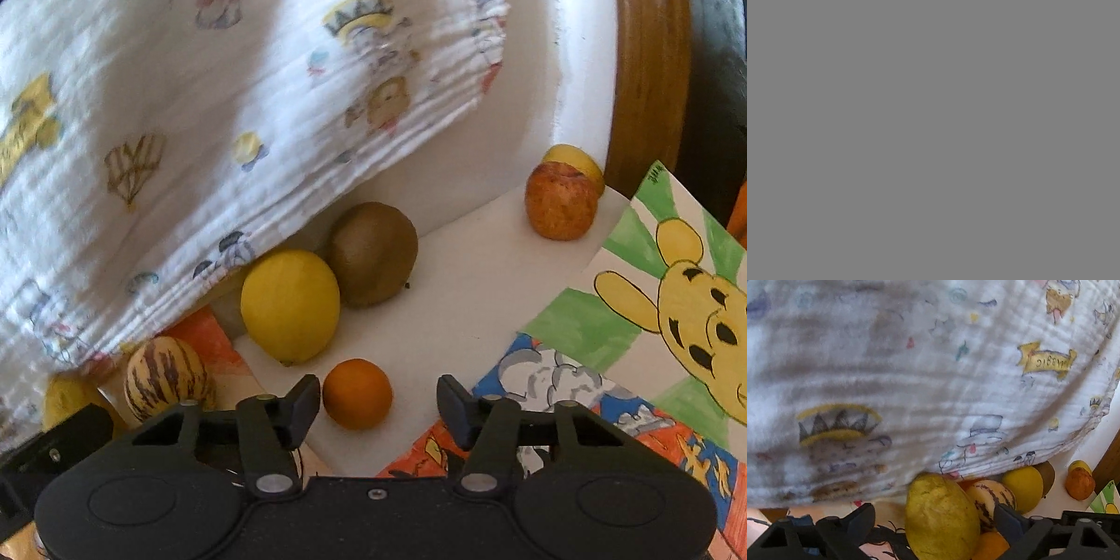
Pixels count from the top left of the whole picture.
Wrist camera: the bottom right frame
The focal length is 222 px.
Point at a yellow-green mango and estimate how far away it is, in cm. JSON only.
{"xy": [941, 520], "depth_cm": 13.5}
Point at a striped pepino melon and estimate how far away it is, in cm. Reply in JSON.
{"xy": [992, 499], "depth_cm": 17.8}
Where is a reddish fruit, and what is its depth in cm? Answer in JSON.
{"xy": [1079, 484], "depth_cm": 35.4}
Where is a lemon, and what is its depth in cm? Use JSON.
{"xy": [1023, 487], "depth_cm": 23.8}
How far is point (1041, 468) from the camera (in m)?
0.274
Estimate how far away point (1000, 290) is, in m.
0.077
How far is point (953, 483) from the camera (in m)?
0.157
